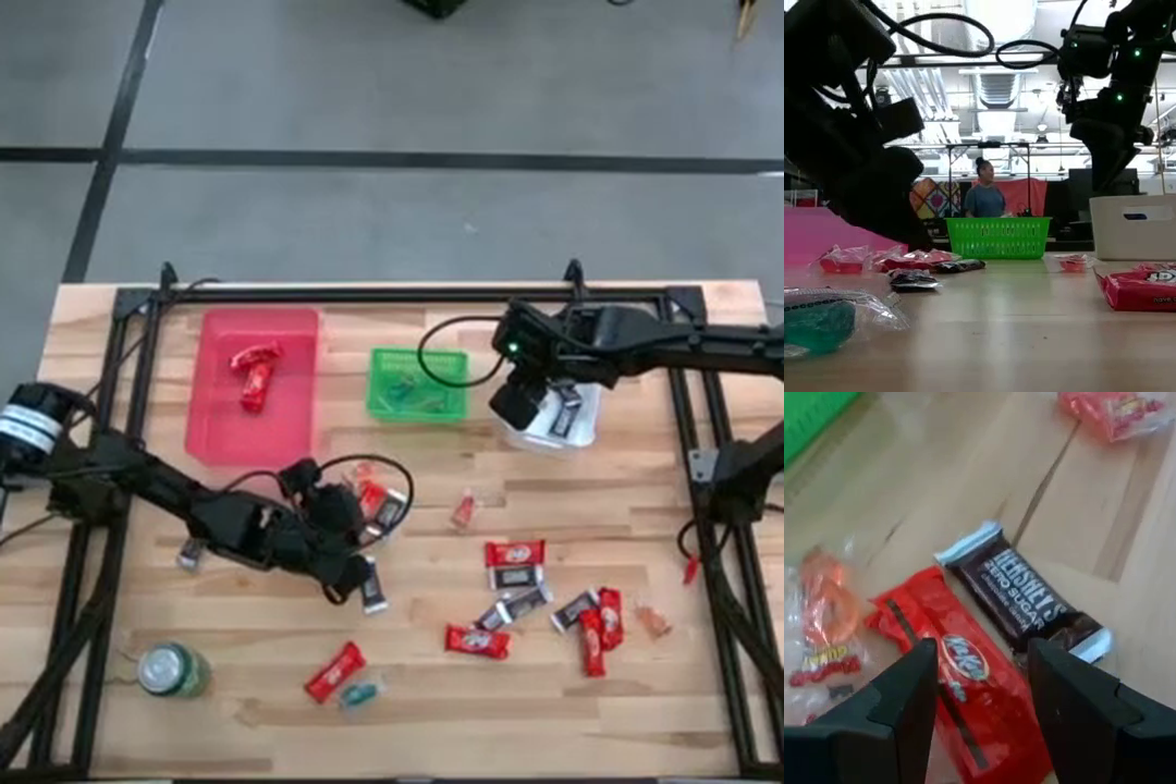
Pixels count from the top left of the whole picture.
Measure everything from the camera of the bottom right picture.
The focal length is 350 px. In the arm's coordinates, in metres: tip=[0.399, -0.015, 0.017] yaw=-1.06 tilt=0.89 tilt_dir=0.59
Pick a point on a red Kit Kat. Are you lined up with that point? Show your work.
Red Kit Kat: pixel (965, 677)
Spot straight below the gripper: (985, 663)
Error right in the image ~ -0.006 m
Error up in the image ~ -0.005 m
Image right, in the arm's axes = (cos(yaw), sin(yaw)) = (cos(-1.06), sin(-1.06)) = (0.489, -0.872)
Image up, in the arm's axes = (-sin(yaw), cos(yaw)) = (0.872, 0.489)
Move = error right * image right + error up * image up = -0.006 * (0.489, -0.872) + (-0.005) * (0.872, 0.489) = (-0.007, 0.003) m
Target = tip + move = (0.399, -0.015) + (-0.007, 0.003) = (0.392, -0.012) m
Distance to move = sqrt((-0.007)**2 + 0.003**2) = 0.008 m
Lined up (within 0.02 m)? 0.008 < 0.02, so yes
